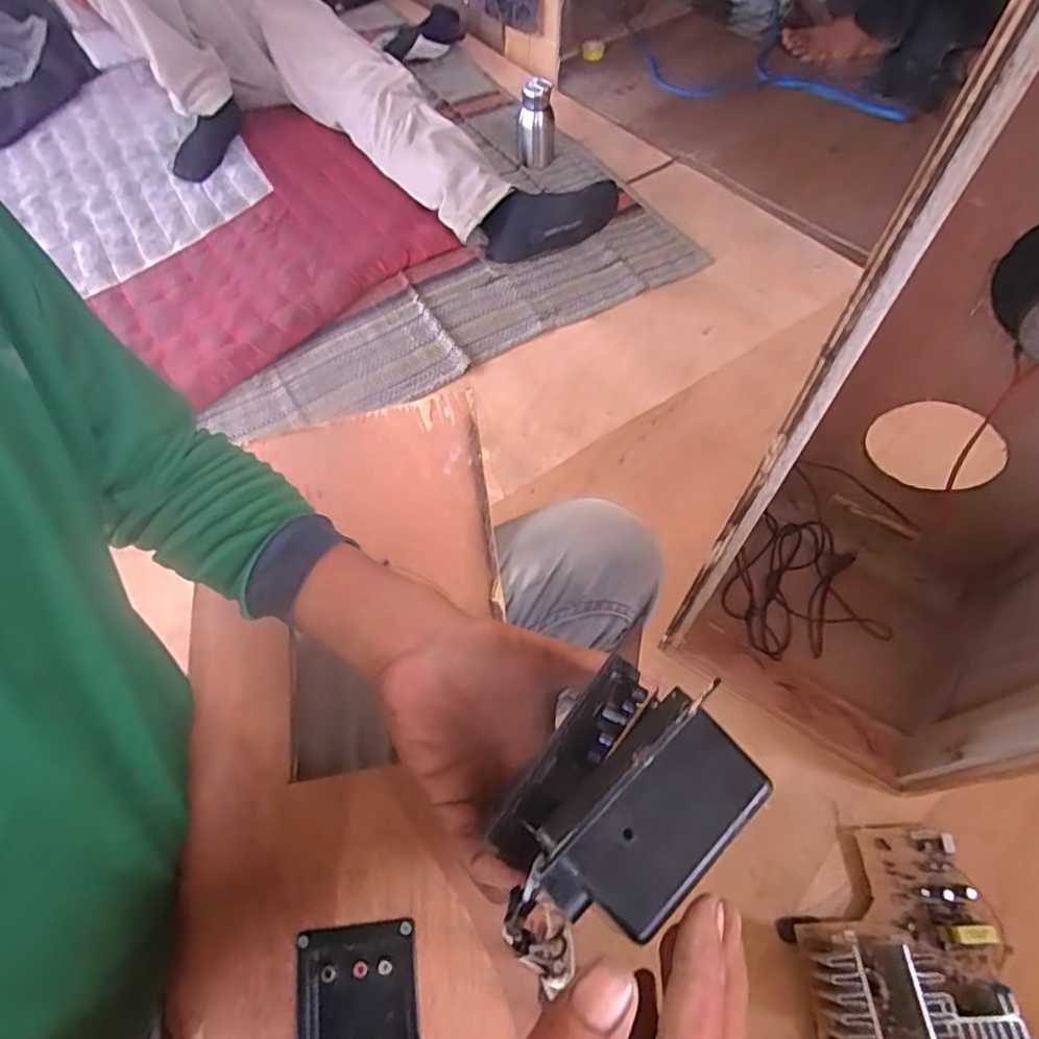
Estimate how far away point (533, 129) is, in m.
1.100
